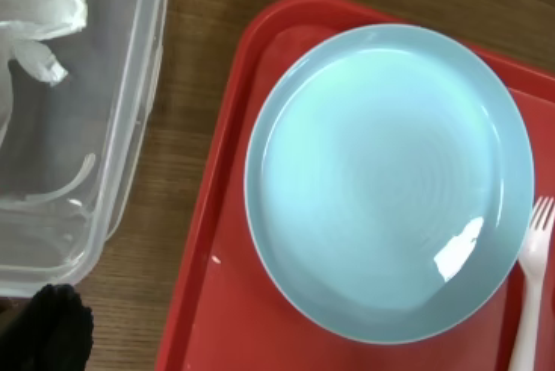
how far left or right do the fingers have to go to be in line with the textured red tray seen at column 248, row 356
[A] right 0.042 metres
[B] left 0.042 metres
B
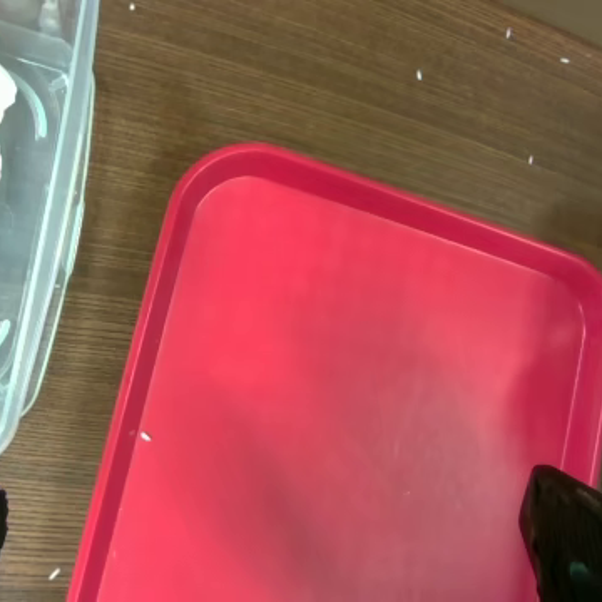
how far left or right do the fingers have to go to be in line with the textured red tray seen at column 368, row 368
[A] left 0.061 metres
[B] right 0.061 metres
B
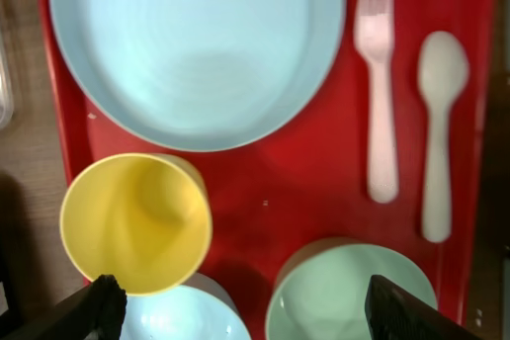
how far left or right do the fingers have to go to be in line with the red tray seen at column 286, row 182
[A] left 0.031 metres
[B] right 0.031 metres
B
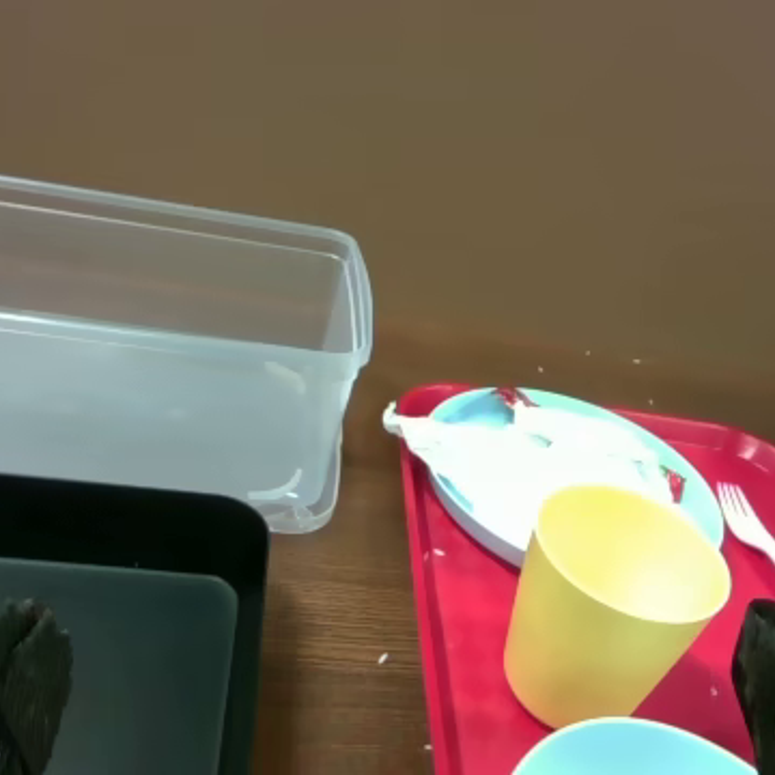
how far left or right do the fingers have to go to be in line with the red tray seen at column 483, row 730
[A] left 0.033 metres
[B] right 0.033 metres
B
